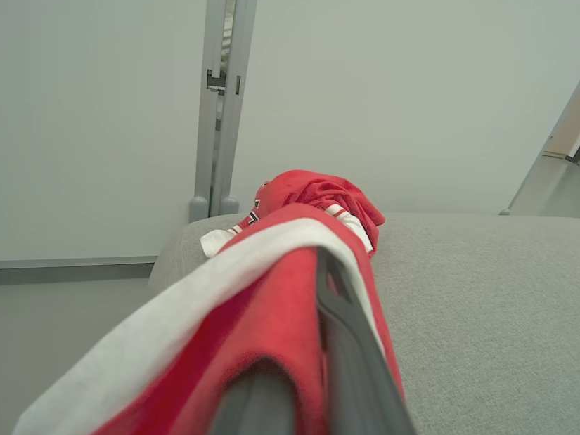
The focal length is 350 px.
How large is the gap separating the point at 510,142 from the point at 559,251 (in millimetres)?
520

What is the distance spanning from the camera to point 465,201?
43.37 inches

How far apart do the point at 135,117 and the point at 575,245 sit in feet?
2.991

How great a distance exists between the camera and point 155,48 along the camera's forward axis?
62.0 cm

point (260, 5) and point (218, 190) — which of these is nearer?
point (260, 5)

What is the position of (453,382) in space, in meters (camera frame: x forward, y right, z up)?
(0.317, 0.154, -0.156)

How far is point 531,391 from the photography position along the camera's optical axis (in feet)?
1.071

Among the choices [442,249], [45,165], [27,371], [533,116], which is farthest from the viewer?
[533,116]

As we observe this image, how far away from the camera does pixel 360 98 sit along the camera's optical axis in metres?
0.794

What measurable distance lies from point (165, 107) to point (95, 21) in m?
0.172

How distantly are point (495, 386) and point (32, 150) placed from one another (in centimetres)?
79.6

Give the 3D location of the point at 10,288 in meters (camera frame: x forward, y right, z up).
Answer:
(0.732, -0.594, -0.151)

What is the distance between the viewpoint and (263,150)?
2.587 feet

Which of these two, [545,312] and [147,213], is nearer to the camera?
[545,312]

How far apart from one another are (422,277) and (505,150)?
807 millimetres

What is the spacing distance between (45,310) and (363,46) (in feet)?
2.822

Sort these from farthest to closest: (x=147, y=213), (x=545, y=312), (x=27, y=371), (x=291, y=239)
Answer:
(x=147, y=213) > (x=27, y=371) > (x=545, y=312) > (x=291, y=239)

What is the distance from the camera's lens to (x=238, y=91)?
0.707 meters

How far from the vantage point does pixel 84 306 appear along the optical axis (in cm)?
73.7

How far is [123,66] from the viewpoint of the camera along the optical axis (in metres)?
0.618

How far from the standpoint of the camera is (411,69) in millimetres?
796

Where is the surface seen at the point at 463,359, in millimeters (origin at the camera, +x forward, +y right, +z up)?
(344, 177, -145)

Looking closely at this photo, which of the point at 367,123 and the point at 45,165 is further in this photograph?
the point at 367,123
